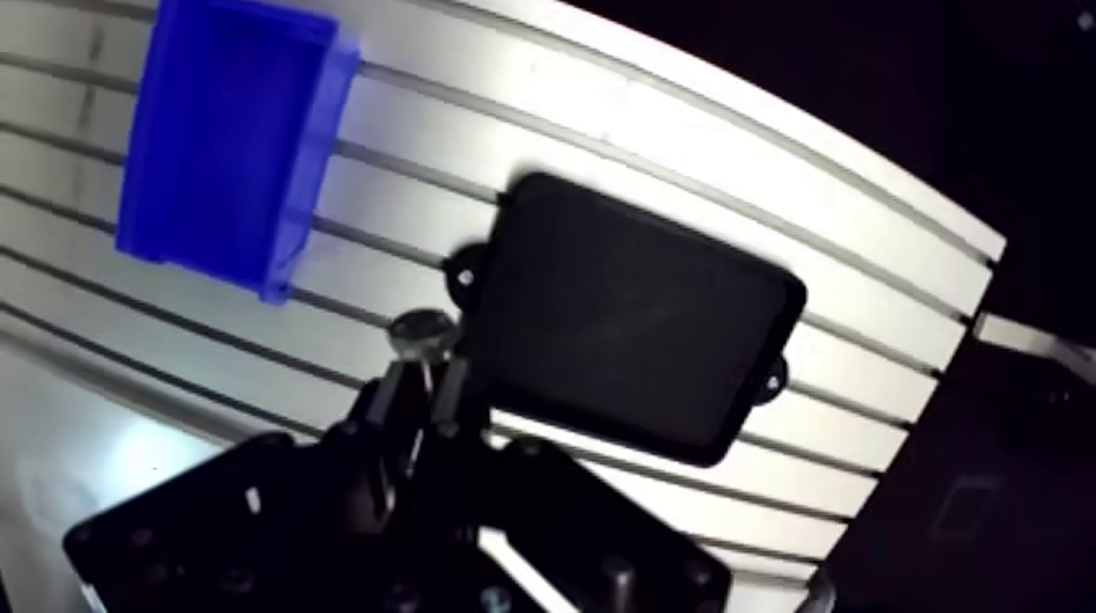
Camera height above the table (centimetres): 37.2
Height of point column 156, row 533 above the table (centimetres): 29.3
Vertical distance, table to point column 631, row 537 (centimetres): 29.2
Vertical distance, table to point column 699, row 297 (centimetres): 0.0
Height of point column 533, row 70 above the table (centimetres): 0.0
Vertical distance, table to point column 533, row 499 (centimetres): 27.4
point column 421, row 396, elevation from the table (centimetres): 22.4
